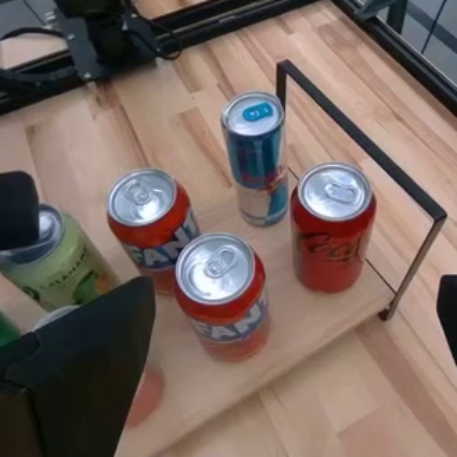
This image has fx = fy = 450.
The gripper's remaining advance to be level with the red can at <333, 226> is 206 mm.
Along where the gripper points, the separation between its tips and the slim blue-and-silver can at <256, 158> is 277 mm.
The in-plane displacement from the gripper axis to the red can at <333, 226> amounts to 42 mm to the right and 67 mm down.
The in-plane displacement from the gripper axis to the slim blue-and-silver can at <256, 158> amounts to 14 mm to the left and 34 mm down.
